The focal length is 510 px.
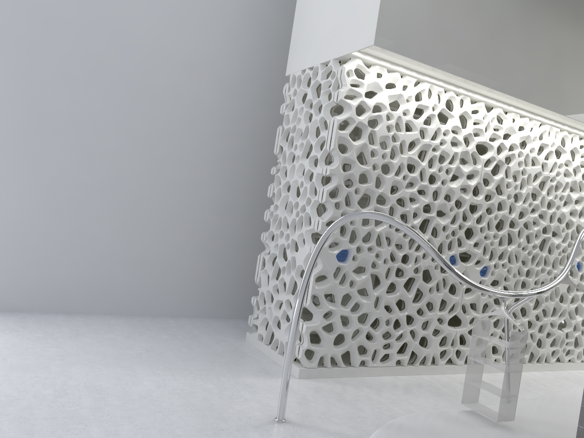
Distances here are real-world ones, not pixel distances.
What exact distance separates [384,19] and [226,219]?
335 centimetres

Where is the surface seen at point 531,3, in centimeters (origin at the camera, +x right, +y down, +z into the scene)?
(253, -227, 534)

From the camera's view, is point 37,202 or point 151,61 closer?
point 37,202

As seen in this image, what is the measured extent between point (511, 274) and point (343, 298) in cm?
210

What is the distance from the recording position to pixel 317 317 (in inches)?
192

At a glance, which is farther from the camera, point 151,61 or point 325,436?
point 151,61

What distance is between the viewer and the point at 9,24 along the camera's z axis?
539 cm

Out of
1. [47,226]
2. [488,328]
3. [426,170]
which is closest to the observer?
[488,328]

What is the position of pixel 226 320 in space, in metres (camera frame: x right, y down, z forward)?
(-0.88, 1.36, 6.78)

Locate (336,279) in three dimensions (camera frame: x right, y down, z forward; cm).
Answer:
(43, 60, 496)

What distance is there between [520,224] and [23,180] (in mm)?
5782

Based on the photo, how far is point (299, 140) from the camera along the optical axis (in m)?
5.37

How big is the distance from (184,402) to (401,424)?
1632 mm

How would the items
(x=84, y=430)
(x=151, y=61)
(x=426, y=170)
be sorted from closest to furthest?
(x=84, y=430) → (x=426, y=170) → (x=151, y=61)

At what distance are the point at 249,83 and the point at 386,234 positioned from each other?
115 inches

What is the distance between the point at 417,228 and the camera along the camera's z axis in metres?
5.37

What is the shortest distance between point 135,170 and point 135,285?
1.42m

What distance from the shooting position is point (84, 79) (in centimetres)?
578

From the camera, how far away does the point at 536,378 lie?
619 cm

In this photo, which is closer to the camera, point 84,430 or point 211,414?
point 84,430

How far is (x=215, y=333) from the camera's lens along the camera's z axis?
6016mm

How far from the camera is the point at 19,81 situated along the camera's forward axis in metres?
5.47

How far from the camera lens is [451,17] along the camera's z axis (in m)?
4.82
